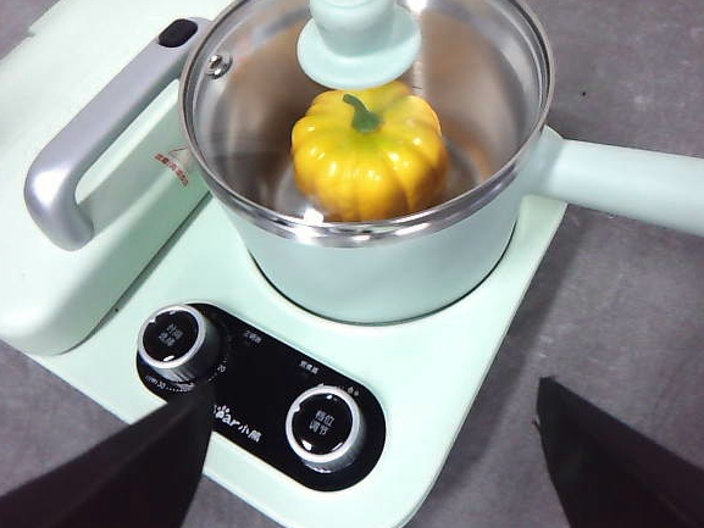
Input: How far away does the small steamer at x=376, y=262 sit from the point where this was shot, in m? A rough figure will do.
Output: About 0.22 m from the camera.
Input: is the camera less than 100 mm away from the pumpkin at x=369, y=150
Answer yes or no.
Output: no
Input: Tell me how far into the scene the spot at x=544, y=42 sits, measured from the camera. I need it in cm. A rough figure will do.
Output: Maybe 22 cm.
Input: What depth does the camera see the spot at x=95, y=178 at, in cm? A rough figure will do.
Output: The spot at x=95, y=178 sits about 29 cm away.
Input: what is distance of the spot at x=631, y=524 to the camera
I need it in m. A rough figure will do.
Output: 0.08 m, roughly.
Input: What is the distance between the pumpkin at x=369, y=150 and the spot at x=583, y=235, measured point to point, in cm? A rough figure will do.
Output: I get 16 cm.
